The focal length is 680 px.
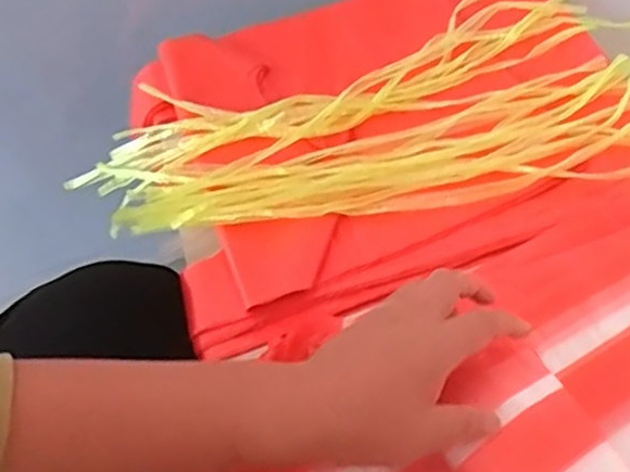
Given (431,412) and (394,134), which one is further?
(394,134)

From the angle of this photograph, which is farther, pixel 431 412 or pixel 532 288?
pixel 532 288

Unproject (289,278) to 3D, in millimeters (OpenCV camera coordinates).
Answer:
(-19, 34, 570)

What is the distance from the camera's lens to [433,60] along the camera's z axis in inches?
27.54

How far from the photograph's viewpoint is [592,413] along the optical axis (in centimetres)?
44.5

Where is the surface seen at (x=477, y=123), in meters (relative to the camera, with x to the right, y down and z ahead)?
(0.156, -0.108, 0.635)

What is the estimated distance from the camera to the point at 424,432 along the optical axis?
0.399 metres

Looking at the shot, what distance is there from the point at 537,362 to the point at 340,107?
0.316 meters

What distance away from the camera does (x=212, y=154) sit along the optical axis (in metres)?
0.644

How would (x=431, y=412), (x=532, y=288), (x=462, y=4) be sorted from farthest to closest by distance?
(x=462, y=4), (x=532, y=288), (x=431, y=412)

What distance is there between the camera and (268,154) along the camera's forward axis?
0.626 m

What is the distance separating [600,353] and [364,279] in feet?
0.652

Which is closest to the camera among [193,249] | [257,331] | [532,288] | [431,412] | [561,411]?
[431,412]

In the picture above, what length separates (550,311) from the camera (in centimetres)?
48.2

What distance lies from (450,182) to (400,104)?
0.375 feet

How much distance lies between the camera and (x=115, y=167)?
67.4 centimetres

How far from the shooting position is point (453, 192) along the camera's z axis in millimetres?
602

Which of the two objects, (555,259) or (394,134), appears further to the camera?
(394,134)

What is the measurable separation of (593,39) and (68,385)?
1.955 feet

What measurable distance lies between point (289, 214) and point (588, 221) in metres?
0.255

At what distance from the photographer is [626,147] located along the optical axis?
60.3cm

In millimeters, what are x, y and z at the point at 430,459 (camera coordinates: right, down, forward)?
(75, 142, 434)

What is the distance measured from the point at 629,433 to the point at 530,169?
0.253 metres
